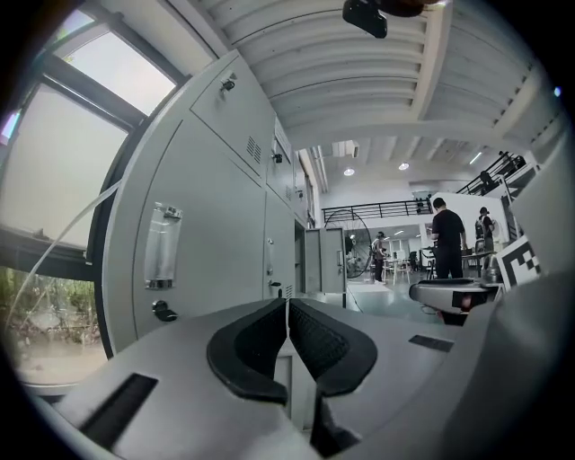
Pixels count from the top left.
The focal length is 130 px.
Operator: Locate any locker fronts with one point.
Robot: <215, 242>
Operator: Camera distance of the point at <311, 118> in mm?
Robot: Roughly 1466 mm.
